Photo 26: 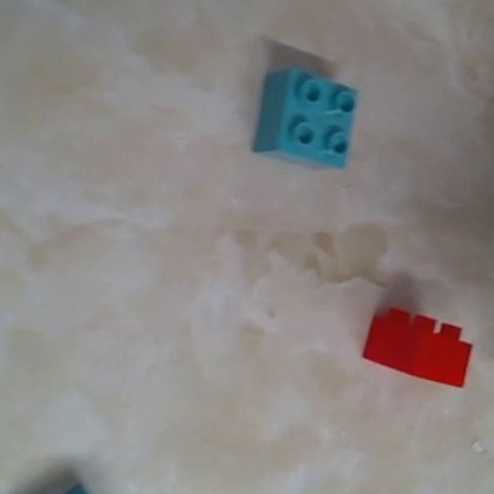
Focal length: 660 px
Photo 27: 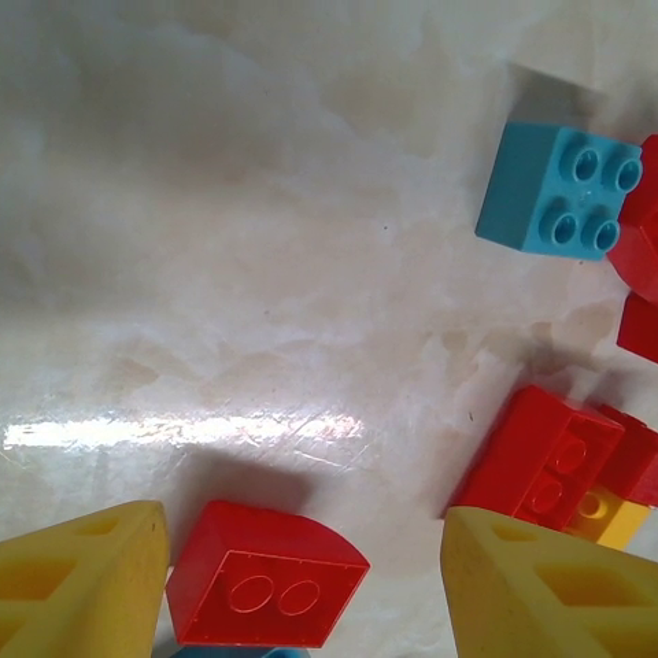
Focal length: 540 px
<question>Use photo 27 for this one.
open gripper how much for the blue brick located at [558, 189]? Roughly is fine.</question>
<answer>About 4 cm.</answer>
